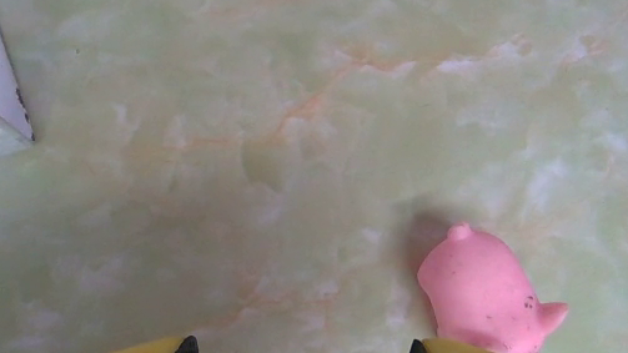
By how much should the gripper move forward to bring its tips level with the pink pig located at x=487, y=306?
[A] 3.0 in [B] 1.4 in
B

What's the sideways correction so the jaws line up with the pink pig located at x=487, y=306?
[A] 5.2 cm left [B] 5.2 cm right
B

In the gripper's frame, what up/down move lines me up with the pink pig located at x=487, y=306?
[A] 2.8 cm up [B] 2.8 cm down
B

